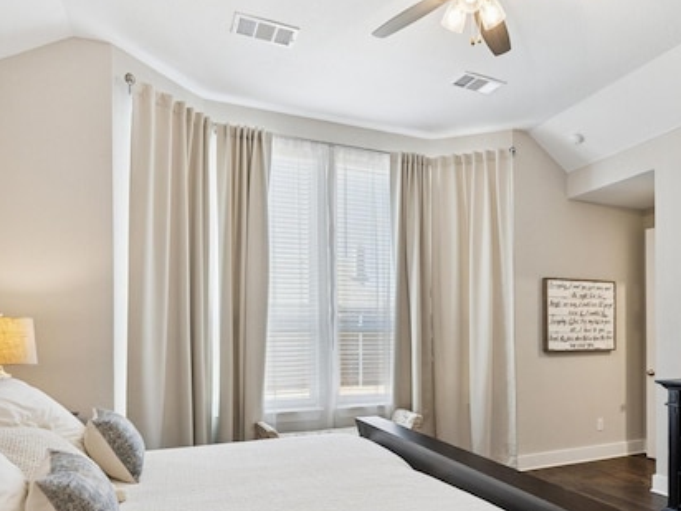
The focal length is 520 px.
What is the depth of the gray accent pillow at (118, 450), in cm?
189.2
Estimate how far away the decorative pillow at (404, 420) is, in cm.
391.9
